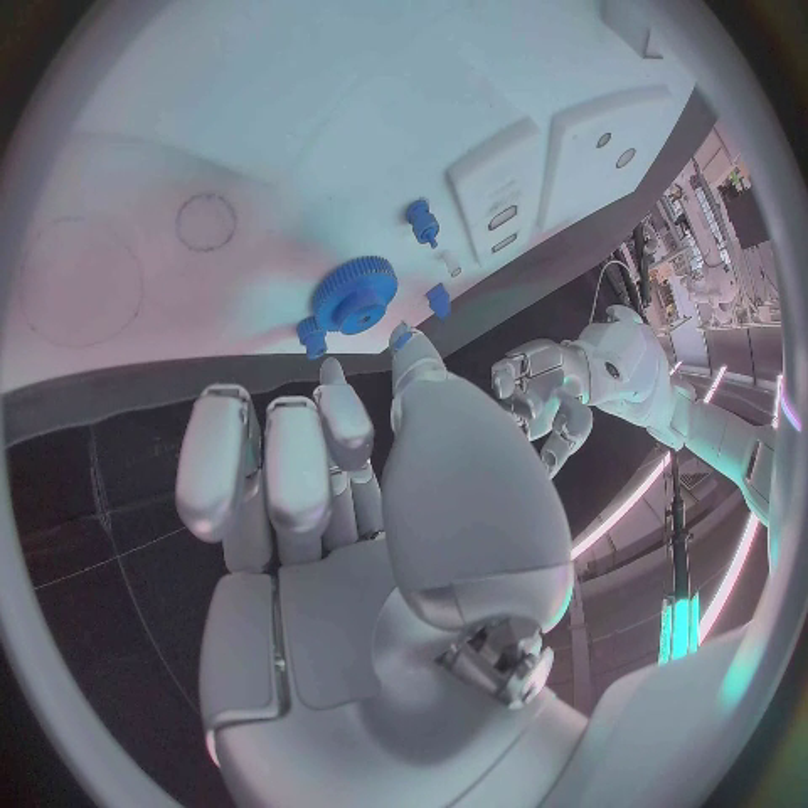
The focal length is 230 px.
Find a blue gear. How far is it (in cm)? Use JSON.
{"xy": [357, 293], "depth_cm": 14.0}
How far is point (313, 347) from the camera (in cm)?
16.6
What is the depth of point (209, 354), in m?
0.13
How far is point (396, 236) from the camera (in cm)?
12.7
